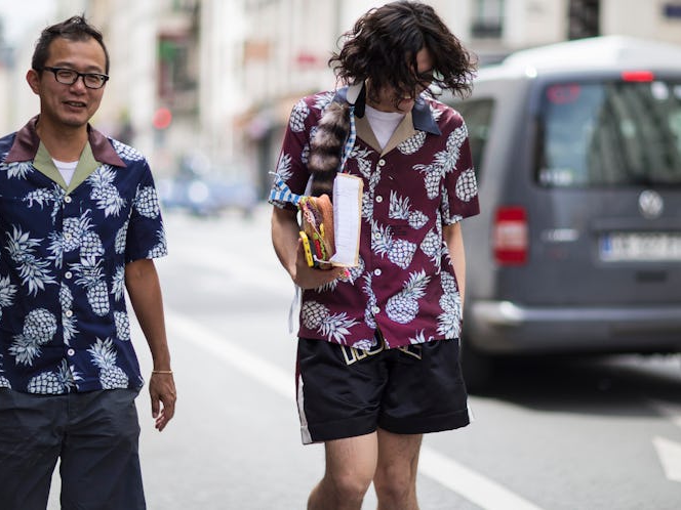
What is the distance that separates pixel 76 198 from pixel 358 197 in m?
0.73

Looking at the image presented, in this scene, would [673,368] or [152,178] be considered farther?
[673,368]

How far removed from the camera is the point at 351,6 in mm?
65040

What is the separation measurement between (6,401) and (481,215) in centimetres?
686

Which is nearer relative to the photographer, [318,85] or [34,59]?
[34,59]

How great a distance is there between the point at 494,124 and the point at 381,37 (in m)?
6.63

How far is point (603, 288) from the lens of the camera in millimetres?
11953

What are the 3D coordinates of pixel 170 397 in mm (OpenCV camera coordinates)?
(-459, 387, 5916)

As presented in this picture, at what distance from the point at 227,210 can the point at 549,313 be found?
4702 centimetres

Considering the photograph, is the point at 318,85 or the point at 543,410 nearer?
the point at 543,410

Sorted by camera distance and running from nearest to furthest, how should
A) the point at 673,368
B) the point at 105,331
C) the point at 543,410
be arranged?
1. the point at 105,331
2. the point at 543,410
3. the point at 673,368

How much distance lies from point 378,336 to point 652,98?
6569 mm

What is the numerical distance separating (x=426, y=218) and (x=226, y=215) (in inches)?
2217

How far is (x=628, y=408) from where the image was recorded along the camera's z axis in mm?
12506

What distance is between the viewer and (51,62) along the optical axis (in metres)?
5.49

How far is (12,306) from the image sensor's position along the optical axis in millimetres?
5396

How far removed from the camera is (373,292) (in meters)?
5.91

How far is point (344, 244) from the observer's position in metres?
5.59

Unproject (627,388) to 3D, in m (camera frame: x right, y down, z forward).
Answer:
(1.80, 0.84, 13.73)

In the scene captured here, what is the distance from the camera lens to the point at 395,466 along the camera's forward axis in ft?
19.8

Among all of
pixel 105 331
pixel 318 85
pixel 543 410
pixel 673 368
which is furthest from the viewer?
pixel 318 85

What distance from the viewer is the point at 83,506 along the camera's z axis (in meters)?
5.49

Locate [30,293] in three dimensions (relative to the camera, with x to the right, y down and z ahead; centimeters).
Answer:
(-76, 9, 538)
